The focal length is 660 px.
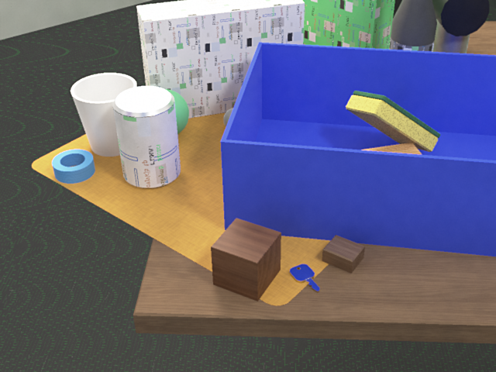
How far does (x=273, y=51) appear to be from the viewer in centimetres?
89.7

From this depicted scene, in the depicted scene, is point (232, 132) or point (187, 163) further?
point (187, 163)

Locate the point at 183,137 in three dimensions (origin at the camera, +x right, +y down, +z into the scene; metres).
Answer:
(-0.091, -0.068, 0.929)

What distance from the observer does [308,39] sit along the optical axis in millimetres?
1094

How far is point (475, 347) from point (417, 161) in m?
1.224

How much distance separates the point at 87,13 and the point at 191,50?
9.705 feet

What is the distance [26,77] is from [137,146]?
2.477m

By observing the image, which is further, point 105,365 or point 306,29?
point 105,365

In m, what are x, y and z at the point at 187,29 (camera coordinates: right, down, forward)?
(-0.083, -0.213, 0.894)

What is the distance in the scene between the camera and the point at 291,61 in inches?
35.51

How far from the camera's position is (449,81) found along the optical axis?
34.64 inches

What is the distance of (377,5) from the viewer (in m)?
0.977

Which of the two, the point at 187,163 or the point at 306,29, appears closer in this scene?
the point at 187,163

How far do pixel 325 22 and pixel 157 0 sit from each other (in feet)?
9.837

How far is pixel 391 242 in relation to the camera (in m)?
0.730

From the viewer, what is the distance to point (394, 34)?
0.901m

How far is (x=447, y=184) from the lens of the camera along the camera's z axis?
26.52 inches
